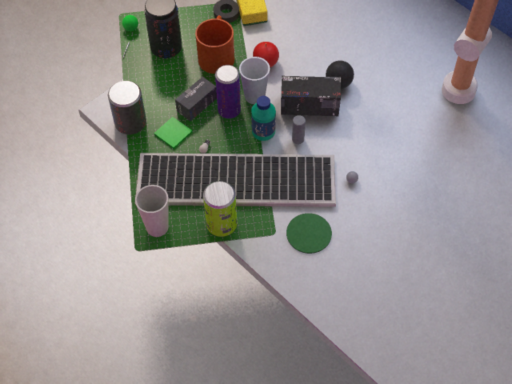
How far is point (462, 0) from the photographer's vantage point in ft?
7.346

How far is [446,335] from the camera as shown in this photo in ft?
5.817

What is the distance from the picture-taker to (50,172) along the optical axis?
283.2 cm

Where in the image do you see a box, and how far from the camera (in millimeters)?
[196,98], 2043 millimeters

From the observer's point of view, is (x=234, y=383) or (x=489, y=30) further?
(x=234, y=383)

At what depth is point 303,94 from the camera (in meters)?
2.017

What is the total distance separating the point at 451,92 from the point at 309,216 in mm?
461

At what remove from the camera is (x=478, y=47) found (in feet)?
6.300

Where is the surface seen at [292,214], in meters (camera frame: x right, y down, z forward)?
(0.078, 0.047, 1.928)

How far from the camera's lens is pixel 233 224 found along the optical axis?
187.5 centimetres

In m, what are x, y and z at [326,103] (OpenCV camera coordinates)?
(0.161, -0.201, 2.029)

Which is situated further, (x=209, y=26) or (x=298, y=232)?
(x=209, y=26)

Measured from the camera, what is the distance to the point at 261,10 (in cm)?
219.7

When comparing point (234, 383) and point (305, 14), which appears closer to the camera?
point (305, 14)

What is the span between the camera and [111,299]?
259.1cm

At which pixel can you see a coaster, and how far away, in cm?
(309,233), 189.7 cm

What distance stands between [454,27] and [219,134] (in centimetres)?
65.9

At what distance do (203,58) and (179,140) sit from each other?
0.219 meters

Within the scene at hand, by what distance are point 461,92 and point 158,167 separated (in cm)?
71.5
